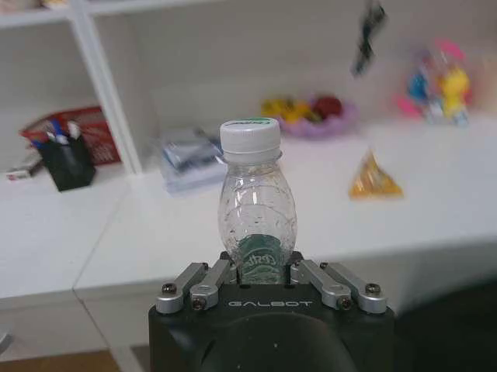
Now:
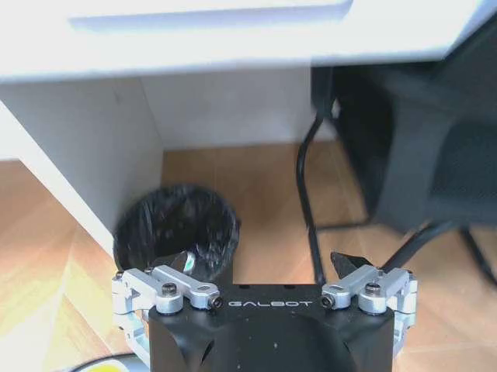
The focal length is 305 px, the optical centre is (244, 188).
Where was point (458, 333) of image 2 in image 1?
out of view
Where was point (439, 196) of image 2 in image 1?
out of view
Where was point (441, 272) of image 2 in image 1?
out of view
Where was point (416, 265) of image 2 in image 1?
out of view
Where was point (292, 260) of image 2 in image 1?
out of view
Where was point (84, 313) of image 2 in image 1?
out of view
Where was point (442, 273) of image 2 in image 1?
out of view
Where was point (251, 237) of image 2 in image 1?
out of view
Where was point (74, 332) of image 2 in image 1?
out of view
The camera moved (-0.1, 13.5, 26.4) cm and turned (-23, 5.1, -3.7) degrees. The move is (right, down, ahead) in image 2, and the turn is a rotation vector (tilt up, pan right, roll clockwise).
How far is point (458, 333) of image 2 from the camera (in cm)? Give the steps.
In image 1: out of view, so can't triangulate
Depth by eye ~ 72.7 cm
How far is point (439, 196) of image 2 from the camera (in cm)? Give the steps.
In image 1: out of view, so can't triangulate
Depth by eye ~ 44.6 cm
